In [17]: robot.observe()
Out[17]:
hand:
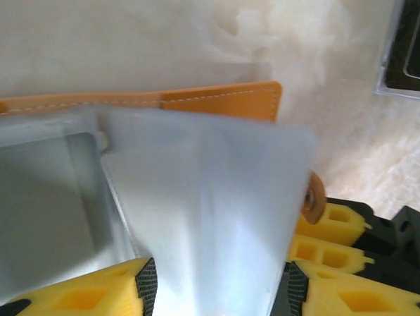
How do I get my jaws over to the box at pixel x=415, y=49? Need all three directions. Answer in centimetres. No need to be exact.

12 cm right, 7 cm up, 12 cm forward

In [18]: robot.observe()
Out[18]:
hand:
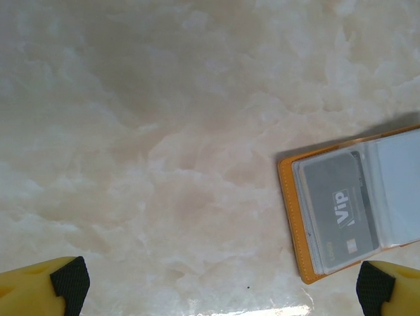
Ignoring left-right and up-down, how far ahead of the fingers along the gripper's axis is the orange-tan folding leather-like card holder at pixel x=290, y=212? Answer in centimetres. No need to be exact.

11 cm

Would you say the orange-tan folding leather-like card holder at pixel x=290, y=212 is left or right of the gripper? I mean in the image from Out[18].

right

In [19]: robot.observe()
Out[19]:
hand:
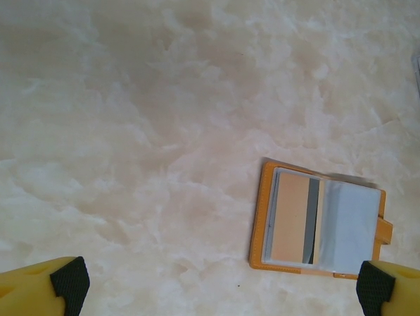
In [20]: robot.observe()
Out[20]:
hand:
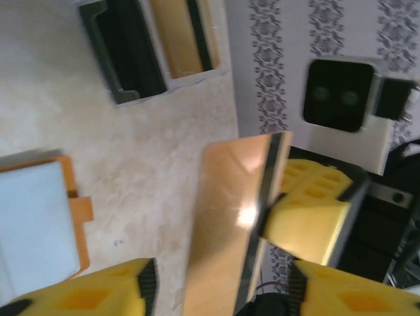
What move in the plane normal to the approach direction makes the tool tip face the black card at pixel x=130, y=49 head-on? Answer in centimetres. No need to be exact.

9 cm left, 6 cm up

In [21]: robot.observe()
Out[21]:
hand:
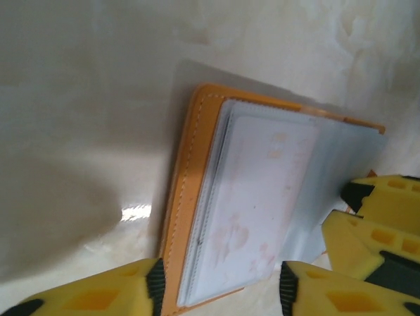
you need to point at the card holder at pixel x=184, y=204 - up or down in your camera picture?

up

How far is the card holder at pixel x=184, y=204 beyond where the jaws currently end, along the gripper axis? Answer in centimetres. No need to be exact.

2 cm

